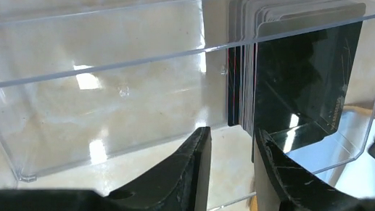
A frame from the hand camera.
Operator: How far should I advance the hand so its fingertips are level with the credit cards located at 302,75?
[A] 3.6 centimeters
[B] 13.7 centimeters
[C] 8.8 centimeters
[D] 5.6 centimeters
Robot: A
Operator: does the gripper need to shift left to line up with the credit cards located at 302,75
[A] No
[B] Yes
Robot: A
